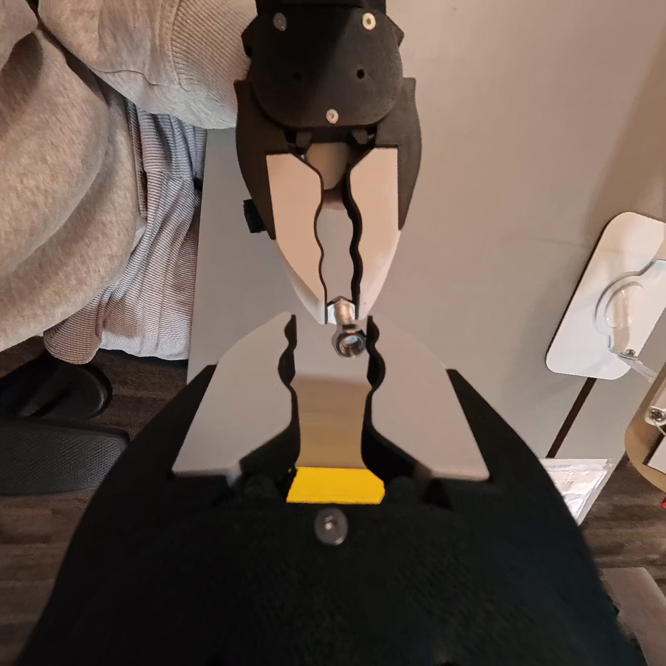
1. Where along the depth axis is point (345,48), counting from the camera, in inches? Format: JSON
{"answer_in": 5.1}
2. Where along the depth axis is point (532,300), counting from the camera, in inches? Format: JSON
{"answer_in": 14.8}
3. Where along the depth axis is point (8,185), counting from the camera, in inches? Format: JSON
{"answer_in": 7.1}
